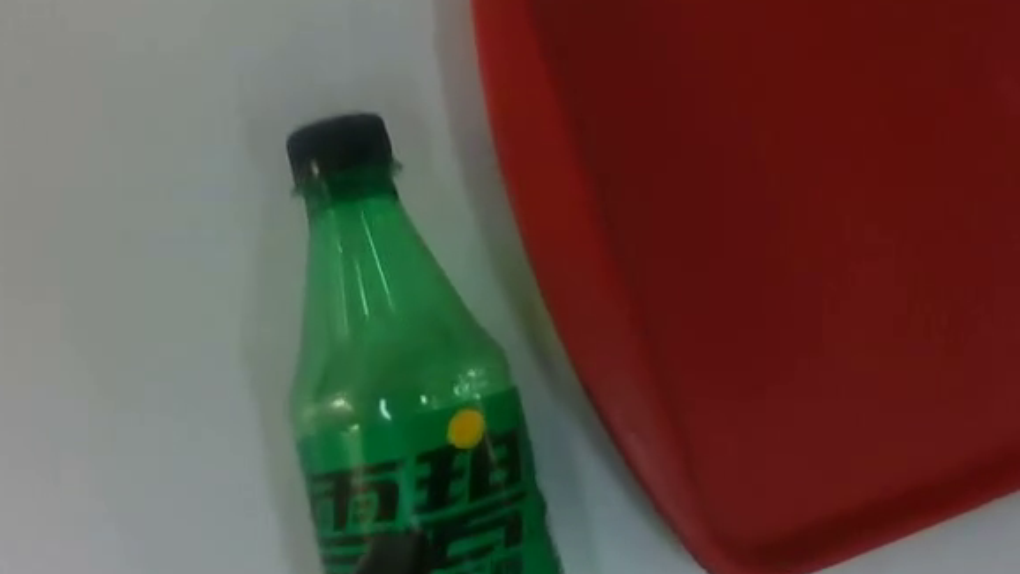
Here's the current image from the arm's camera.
Prompt: What's the camera's distance to the bottle in centimetres? Just the number.
Response: 27.5

Prompt: From the camera, how far is the black cap at (343, 143) in centimetres? Just the number.
Response: 29.8

